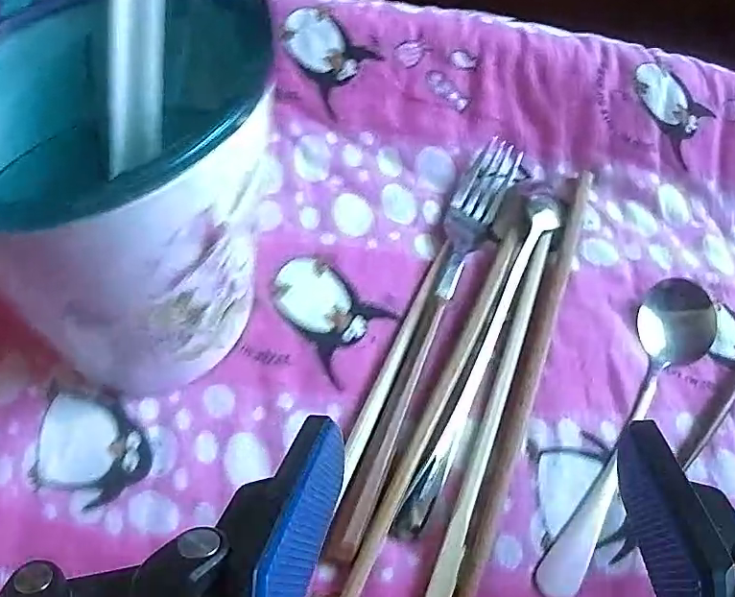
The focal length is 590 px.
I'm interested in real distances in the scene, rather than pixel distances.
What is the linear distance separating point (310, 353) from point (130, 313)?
0.083m

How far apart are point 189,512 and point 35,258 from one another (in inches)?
4.08

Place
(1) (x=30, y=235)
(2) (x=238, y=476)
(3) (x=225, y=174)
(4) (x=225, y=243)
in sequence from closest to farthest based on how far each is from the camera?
(1) (x=30, y=235)
(3) (x=225, y=174)
(4) (x=225, y=243)
(2) (x=238, y=476)

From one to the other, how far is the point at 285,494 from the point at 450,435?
12.7cm

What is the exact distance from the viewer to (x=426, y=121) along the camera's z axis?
28.8 centimetres

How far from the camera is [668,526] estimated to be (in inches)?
3.16

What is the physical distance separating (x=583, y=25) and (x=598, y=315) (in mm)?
788

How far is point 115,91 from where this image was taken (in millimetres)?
147

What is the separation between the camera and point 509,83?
0.286 metres

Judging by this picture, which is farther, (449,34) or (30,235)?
(449,34)

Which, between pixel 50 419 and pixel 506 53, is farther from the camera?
pixel 506 53

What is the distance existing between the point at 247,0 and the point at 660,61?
0.239 metres

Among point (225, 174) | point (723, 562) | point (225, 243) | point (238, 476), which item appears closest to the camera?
point (723, 562)

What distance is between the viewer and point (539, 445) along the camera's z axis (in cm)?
21.2

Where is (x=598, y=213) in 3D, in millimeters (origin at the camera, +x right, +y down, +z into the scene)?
(116, -44, 281)

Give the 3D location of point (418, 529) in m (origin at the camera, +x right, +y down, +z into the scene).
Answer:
(0.016, 0.079, 0.193)

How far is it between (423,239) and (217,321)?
106 mm

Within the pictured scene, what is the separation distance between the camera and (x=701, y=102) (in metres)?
0.284

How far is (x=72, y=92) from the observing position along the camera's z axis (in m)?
0.188

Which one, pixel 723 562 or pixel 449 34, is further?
pixel 449 34

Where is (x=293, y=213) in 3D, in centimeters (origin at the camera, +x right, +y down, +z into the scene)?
(-3.5, -3.9, 27.0)

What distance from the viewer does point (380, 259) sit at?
0.257 meters

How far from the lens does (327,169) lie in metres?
0.283
